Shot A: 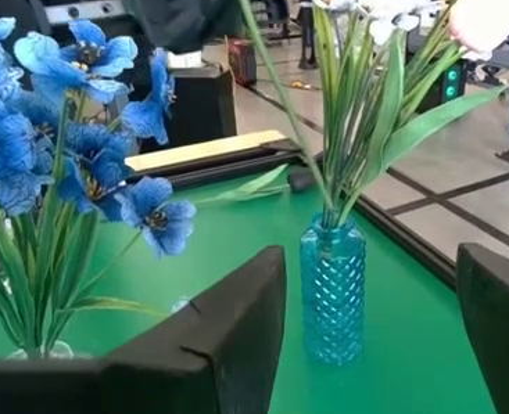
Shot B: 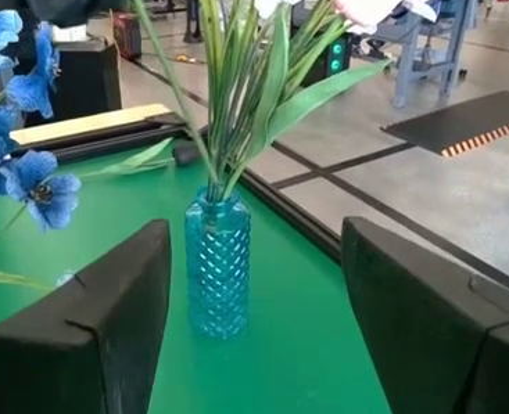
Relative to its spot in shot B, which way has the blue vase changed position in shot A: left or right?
right
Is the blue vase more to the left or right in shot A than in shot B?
right
